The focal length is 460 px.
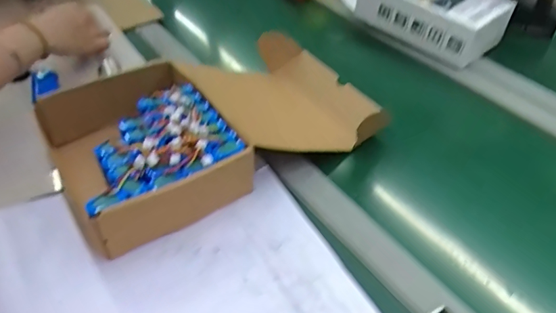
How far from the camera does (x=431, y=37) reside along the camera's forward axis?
71.5cm

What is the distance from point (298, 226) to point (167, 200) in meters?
0.14

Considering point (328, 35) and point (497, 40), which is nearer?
point (497, 40)

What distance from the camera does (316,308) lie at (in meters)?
0.41

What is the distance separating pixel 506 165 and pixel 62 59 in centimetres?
70.6

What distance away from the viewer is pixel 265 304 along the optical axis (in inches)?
16.35

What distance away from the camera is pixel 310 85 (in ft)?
2.13

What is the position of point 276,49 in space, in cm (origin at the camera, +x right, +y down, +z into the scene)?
(-0.3, -16.3, 69.6)

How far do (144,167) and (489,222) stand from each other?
63.4 centimetres

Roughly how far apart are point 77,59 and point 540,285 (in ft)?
2.77

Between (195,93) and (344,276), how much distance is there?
26.5 centimetres

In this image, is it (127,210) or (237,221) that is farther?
(237,221)

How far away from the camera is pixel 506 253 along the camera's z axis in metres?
0.81

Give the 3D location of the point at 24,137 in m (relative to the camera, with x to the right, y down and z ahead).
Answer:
(-0.366, -0.027, 0.660)

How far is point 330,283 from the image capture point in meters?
0.43

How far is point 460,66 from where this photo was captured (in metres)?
0.70

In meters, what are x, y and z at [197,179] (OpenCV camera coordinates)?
(-0.077, 0.022, 0.438)

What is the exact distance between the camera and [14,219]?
18.11 inches

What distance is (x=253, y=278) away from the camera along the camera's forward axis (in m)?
0.43

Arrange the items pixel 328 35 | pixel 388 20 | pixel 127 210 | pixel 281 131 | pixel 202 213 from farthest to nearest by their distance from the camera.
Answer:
1. pixel 328 35
2. pixel 388 20
3. pixel 281 131
4. pixel 202 213
5. pixel 127 210

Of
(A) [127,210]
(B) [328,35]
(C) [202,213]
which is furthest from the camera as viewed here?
(B) [328,35]

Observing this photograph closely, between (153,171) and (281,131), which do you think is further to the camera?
(281,131)

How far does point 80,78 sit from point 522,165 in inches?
28.26
